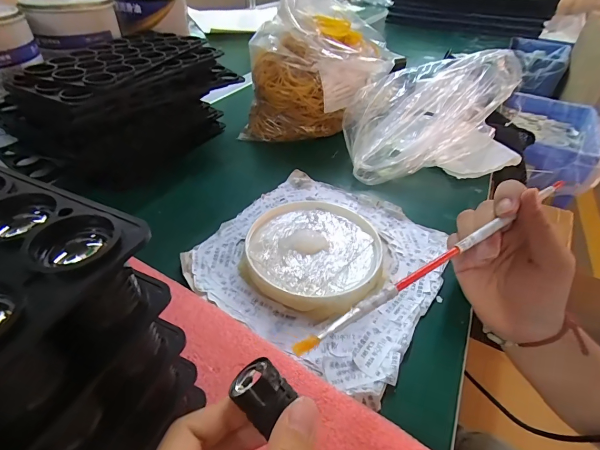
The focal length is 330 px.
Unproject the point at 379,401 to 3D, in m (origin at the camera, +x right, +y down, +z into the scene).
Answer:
(0.051, 0.112, 0.213)

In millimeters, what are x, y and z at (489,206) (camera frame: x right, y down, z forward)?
(138, -14, 244)

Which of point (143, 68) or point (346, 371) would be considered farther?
point (143, 68)

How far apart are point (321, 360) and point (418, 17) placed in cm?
133.2

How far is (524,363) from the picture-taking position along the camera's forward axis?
0.29m

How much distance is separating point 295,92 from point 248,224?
7.52 inches

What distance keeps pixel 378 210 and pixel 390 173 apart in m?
0.07

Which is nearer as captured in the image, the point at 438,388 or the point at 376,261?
the point at 438,388

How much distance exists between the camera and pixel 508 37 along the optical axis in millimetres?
1087

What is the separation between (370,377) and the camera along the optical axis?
0.22 meters

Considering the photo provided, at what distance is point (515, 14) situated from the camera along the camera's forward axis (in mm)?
1068

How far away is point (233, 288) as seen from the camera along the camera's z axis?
276mm

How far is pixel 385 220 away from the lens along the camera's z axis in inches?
13.70

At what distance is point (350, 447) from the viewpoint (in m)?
0.19

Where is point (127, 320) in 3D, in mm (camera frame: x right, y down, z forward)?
(-65, 36, 125)

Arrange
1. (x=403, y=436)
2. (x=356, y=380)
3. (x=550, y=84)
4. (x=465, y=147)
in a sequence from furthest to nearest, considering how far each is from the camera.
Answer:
1. (x=550, y=84)
2. (x=465, y=147)
3. (x=356, y=380)
4. (x=403, y=436)

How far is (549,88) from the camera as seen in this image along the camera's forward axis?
80.55 inches

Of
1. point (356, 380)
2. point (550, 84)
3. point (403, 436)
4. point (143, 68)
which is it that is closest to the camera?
point (403, 436)

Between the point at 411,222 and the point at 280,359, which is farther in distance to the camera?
the point at 411,222

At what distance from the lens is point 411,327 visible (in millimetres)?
252

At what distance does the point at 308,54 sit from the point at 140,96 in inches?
8.09

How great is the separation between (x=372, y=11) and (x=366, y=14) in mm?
77

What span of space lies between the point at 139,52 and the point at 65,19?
0.12 metres
